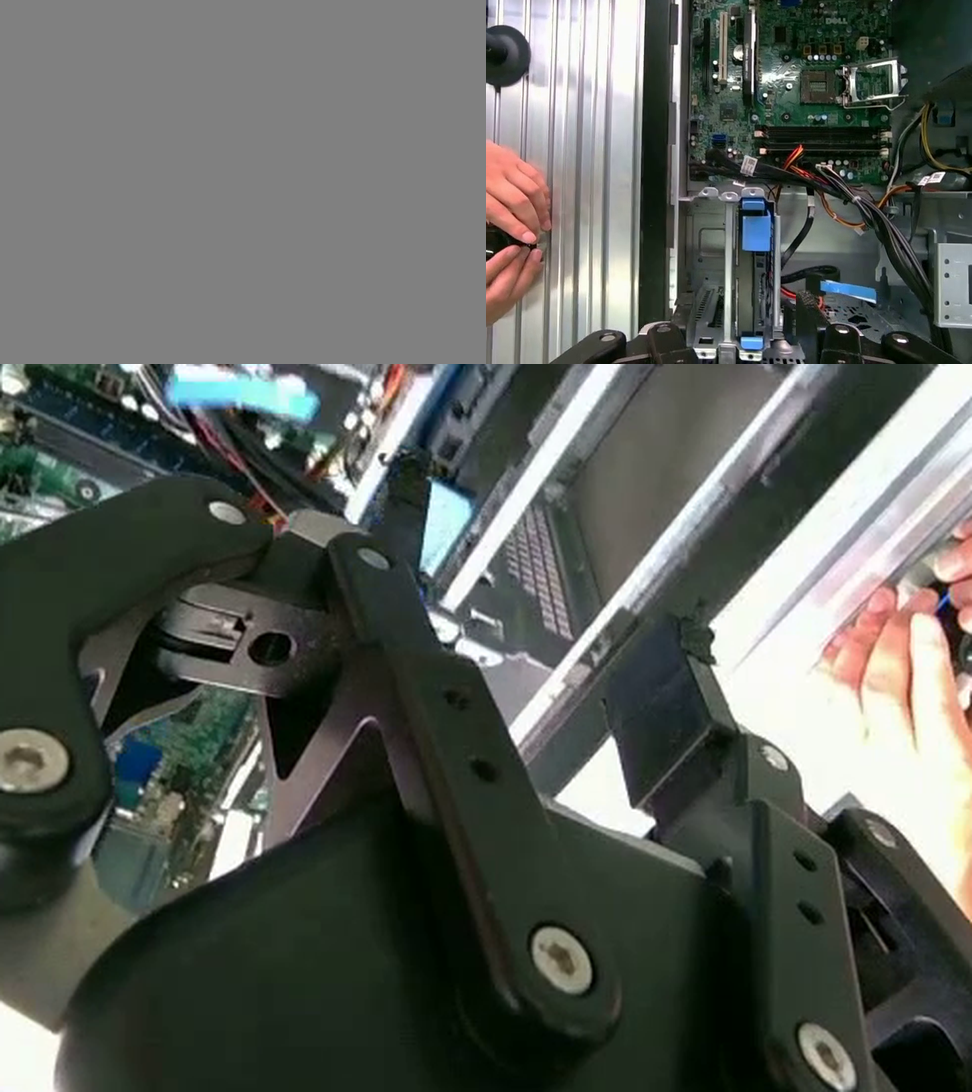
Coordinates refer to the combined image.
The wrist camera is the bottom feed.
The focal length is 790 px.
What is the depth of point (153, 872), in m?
0.424
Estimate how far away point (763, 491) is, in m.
0.204
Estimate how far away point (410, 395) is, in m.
0.215
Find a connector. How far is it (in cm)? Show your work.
Location: (244, 397)
Opposite edges: (167, 382), (319, 402)
Apparent size = sqrt((319 - 167)^2 + (402 - 382)^2) = 153 px
True size ≈ 3.3 cm
Distance = focal length * true size / apparent size = 790 * 3.3 / 153 = 17.0 cm
